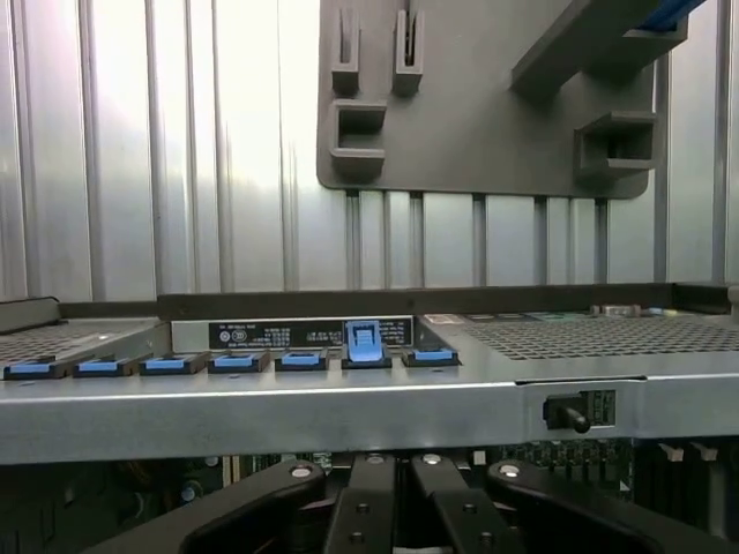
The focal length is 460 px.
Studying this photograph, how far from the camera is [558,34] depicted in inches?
8.38

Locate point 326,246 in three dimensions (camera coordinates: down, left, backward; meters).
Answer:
(-0.022, 0.026, -0.281)

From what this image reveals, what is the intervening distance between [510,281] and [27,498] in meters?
0.257

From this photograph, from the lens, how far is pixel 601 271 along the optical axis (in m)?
0.289

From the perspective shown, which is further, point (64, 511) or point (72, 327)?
point (72, 327)

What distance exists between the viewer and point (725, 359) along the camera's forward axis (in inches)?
5.41

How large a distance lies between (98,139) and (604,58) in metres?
0.305

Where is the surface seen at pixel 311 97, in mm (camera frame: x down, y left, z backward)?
(-114, 35, -279)

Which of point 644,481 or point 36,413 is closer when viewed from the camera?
point 36,413

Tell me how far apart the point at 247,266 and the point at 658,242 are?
26.2 cm

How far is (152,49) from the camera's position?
0.274m

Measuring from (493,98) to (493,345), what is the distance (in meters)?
0.177

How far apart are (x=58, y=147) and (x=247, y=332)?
16.3 centimetres

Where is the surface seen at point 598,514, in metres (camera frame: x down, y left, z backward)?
(0.043, -0.043, -0.084)

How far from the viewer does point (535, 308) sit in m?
0.271

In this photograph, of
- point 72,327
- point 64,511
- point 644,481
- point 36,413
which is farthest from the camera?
point 644,481

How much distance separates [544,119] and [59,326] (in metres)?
0.317

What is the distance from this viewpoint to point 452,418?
118 millimetres

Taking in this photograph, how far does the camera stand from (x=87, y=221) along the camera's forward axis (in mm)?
276

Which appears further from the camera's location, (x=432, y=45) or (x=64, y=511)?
(x=432, y=45)

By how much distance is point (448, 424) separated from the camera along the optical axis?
4.65 inches

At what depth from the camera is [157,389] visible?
0.395 ft

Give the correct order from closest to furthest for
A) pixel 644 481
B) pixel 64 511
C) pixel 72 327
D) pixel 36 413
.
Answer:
pixel 36 413
pixel 64 511
pixel 72 327
pixel 644 481
